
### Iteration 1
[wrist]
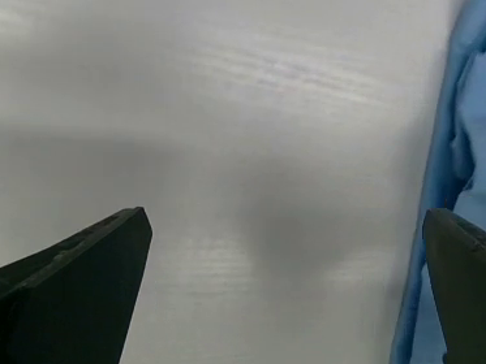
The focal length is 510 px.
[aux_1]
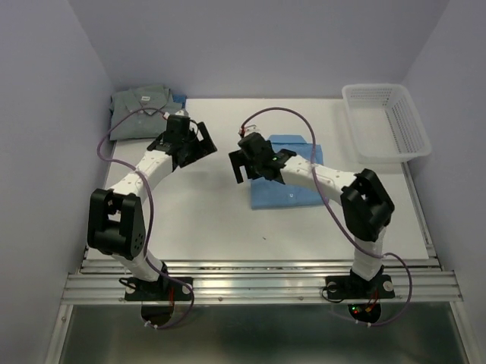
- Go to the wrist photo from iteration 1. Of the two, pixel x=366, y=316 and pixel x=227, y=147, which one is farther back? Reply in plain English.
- Pixel x=366, y=316 is the more distant one.
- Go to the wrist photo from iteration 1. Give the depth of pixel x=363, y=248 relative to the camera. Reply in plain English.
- Its depth is about 309 millimetres.

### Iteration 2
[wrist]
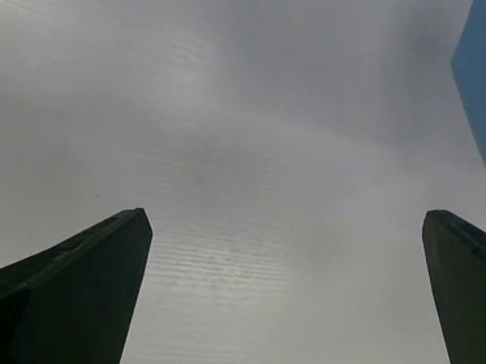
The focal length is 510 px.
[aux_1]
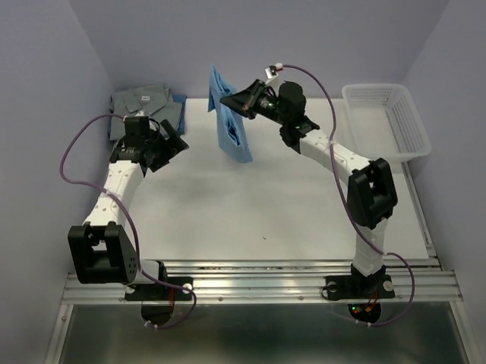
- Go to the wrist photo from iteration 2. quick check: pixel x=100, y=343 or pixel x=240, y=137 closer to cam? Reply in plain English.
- pixel x=100, y=343
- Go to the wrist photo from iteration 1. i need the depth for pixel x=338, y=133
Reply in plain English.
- Its depth is about 285 millimetres.
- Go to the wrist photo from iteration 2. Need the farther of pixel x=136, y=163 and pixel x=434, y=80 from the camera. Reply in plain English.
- That would be pixel x=434, y=80.
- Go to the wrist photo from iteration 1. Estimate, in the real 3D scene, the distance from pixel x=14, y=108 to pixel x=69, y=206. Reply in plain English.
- Just about 49 millimetres.
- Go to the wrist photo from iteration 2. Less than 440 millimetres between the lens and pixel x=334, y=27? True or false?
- true
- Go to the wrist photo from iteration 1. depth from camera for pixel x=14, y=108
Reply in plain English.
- About 231 millimetres from the camera.
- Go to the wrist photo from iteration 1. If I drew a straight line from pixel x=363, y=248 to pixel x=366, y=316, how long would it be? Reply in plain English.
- Best guess: 46 millimetres.
